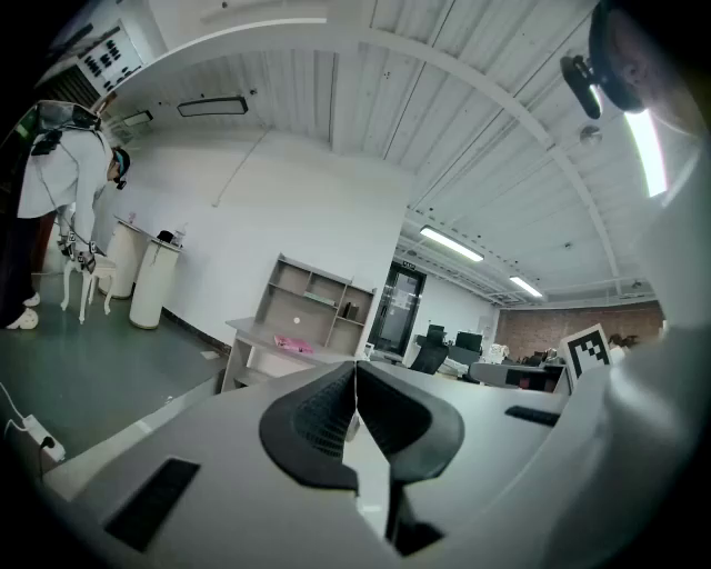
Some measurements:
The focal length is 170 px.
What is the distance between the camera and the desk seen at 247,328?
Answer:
1.02 m.
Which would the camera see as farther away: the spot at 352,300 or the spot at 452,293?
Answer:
The spot at 452,293.
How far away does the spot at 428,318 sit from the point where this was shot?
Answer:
4.15 m.
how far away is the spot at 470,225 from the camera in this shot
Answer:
2.42 m.
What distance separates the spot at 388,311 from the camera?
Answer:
4.19 m.
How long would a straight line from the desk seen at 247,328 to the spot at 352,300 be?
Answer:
0.88 m.
